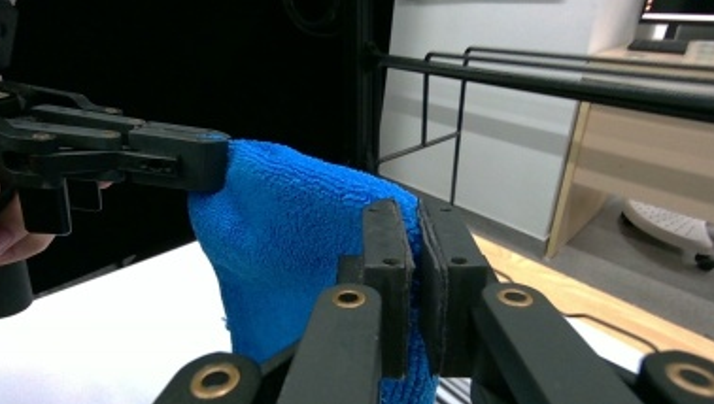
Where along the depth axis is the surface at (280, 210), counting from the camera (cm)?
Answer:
The depth is 16.0 cm.
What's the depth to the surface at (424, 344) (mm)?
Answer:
Maybe 89 mm.
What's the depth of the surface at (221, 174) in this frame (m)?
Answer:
0.187 m.
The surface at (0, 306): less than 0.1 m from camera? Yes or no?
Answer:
No.
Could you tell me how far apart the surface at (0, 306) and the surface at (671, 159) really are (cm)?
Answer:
Around 147.4 cm, point to point.
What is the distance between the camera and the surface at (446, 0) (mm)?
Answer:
That's 1472 mm.
